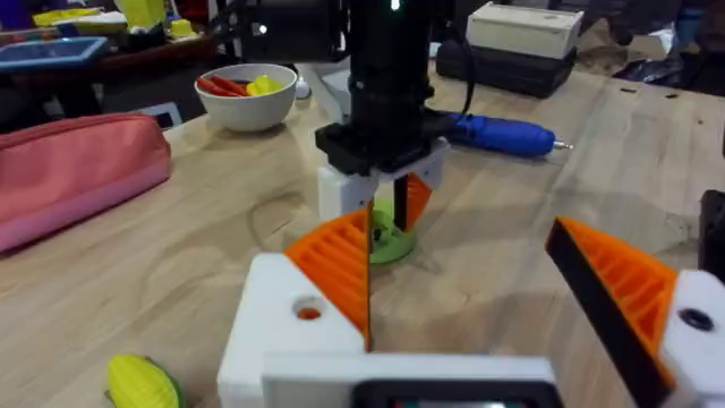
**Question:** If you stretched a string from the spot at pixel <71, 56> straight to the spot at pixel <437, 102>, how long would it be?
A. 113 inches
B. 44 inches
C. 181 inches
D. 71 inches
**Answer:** B. 44 inches

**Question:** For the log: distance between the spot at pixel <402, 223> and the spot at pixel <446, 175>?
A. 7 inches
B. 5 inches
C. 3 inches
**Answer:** A. 7 inches

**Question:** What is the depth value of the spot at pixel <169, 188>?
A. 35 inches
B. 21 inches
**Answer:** B. 21 inches

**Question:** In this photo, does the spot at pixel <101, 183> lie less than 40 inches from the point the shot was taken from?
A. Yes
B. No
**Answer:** A. Yes

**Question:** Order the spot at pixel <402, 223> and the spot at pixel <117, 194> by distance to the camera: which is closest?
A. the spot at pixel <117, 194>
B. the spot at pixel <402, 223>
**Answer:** B. the spot at pixel <402, 223>

